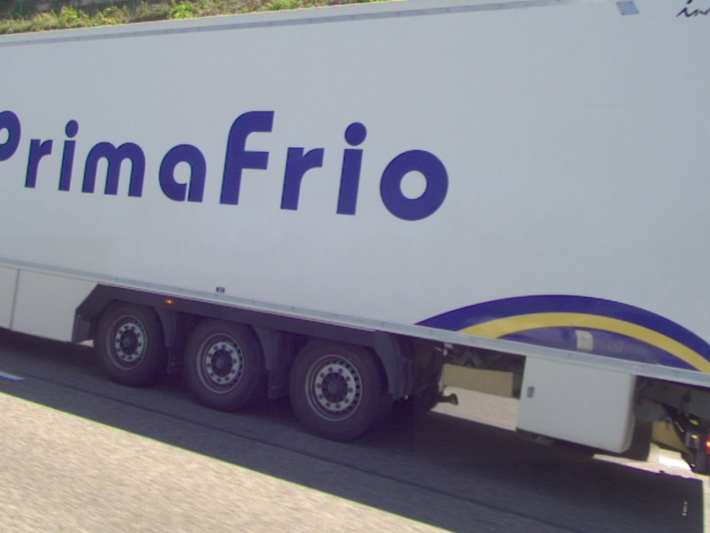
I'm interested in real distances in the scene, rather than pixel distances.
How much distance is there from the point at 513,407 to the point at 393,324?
7.86 feet

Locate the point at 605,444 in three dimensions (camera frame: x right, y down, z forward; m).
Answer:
(1.88, 1.31, 5.66)

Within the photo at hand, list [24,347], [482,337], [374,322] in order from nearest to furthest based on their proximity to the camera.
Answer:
1. [482,337]
2. [374,322]
3. [24,347]

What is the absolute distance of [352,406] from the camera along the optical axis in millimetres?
6671

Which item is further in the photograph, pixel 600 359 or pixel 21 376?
pixel 21 376

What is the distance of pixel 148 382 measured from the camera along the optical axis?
8181 millimetres

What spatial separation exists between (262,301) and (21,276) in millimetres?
3643

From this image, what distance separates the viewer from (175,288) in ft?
24.4

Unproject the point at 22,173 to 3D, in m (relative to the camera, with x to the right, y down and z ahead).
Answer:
(-4.22, -1.13, 8.62)

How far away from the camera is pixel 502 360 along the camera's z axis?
646 centimetres

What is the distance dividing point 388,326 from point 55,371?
4155 millimetres

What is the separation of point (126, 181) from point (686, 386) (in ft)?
19.2

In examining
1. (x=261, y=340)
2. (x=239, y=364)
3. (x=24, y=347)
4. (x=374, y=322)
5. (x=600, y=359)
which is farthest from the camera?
(x=24, y=347)

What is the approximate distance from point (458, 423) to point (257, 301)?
2.88 metres

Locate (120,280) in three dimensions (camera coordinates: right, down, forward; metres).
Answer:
(-2.66, 0.15, 7.78)

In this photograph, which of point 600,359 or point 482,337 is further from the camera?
point 482,337

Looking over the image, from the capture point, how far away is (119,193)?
7.88 m

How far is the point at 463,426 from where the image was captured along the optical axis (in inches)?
324

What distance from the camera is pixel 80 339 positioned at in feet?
26.4

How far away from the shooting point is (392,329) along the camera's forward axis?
6.41m

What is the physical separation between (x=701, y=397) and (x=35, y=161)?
24.7 ft

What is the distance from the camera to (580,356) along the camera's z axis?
571 centimetres

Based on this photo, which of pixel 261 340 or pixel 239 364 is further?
pixel 261 340
